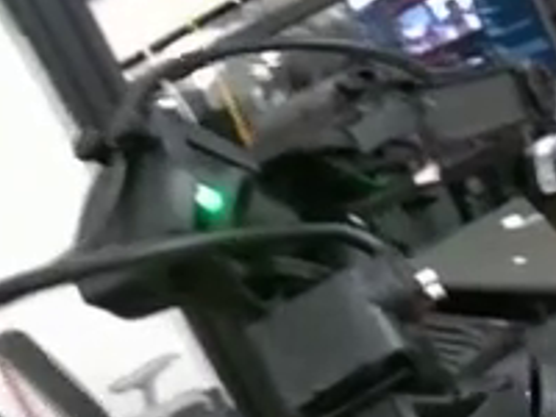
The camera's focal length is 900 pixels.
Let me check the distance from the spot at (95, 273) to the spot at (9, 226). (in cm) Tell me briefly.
358.0 centimeters
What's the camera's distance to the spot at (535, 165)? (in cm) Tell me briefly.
Close to 59.9 centimeters.
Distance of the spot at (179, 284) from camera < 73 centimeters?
Yes
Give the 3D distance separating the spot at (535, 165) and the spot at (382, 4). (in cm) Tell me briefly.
roughly 110.3 centimeters
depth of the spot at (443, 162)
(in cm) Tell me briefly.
About 48.5 centimeters.
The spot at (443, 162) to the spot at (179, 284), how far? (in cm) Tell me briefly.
About 19.4 centimeters, straight-line.
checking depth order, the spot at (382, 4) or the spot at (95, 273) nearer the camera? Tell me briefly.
The spot at (95, 273).
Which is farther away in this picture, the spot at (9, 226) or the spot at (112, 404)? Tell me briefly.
The spot at (9, 226) is the farther one.
